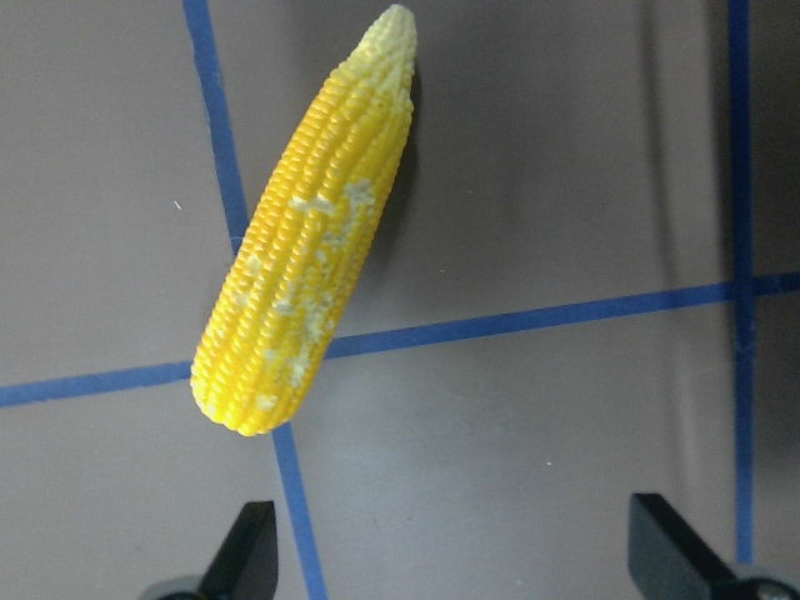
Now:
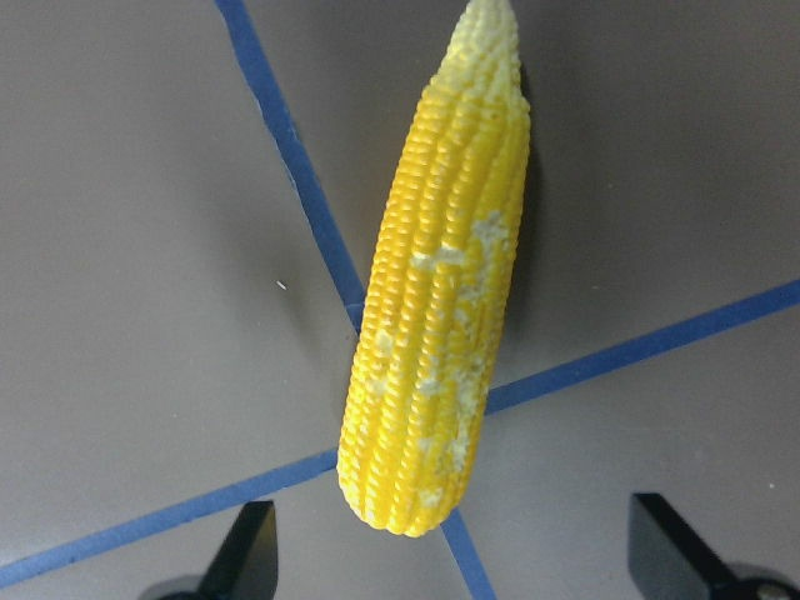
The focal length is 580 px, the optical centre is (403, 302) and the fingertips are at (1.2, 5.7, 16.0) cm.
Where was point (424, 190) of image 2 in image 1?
[313, 148]
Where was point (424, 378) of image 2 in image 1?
[280, 300]
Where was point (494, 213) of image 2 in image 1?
[365, 181]
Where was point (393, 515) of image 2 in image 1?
[230, 410]
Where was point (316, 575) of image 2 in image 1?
[151, 470]
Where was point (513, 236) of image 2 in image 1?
[378, 206]
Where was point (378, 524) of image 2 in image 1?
[216, 417]
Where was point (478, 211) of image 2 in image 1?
[352, 176]
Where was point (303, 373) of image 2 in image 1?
[179, 286]
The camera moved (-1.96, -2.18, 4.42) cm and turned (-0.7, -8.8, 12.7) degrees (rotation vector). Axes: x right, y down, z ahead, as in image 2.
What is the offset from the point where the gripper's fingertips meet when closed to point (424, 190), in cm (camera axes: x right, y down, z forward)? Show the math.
Same point in image 1: (313, 148)
Lens distortion: small
With the camera's turn undone = (313, 148) rotated by (0.7, 8.8, -12.7) degrees = (370, 157)
Disparity in x = 370 - 424 = -54 px
Pixels from centre = 370 - 403 = -33 px
Depth = (focal length · move right - pixels from centre · move ahead) / disparity = (580 · (-1.96) - (-33) · 4.42) / (-54) = (-1136.8 - (-145.86)) / (-54) = -990.94 / (-54) = 18.4 cm
Right of the camera = (x - centre x) · depth / focal length = (424 - 403) · 18.4 / 580 = 0.7 cm
Down from the camera = (y - centre y) · depth / focal length = (190 - 302) · 18.4 / 580 = -3.6 cm
From the fingertips = (right, down, depth) - fingertips = (0.7, -3.6, 18.4) - (1.2, 5.7, 16.0) = (-0.5, -9.3, 2.4) cm
Would closing now pinch that exact spot? no
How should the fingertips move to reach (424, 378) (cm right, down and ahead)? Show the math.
Same point in image 1: (280, 300)
Lens distortion: small
With the camera's turn undone = (280, 300) rotated by (0.7, 8.8, -12.7) degrees = (372, 310)
Disparity in y = 310 - 378 = -68 px
Pixels from centre = 310 - 302 = 8 px
Depth = (focal length · move down - pixels from centre · move ahead) / disparity = (580 · (-2.18) - 8 · 4.42) / (-68) = (-1264.4 - 35.36) / (-68) = -1299.76 / (-68) = 19.1 cm
Right of the camera = (x - centre x) · depth / focal length = (424 - 403) · 19.1 / 580 = 0.7 cm
Down from the camera = (y - centre y) · depth / focal length = (378 - 302) · 19.1 / 580 = 2.5 cm
From the fingertips = (right, down, depth) - fingertips = (0.7, 2.5, 19.1) - (1.2, 5.7, 16.0) = (-0.5, -3.2, 3.1) cm
Would closing now pinch that exact spot? no
